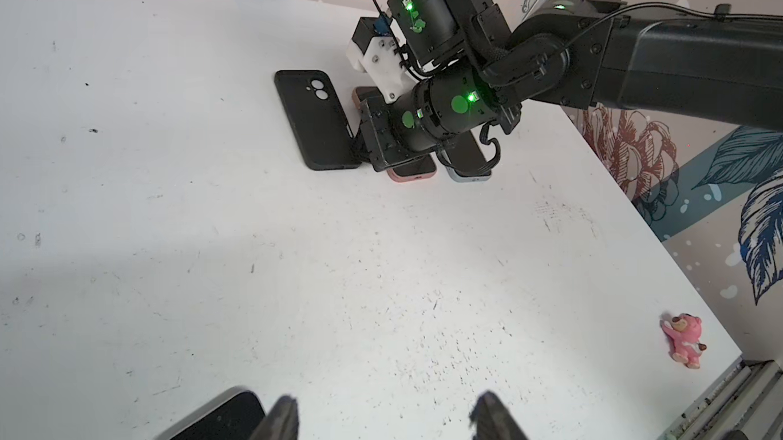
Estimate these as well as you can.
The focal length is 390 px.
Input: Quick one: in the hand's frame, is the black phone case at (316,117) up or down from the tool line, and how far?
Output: Down 51 mm.
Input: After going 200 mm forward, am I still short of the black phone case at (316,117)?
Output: Yes.
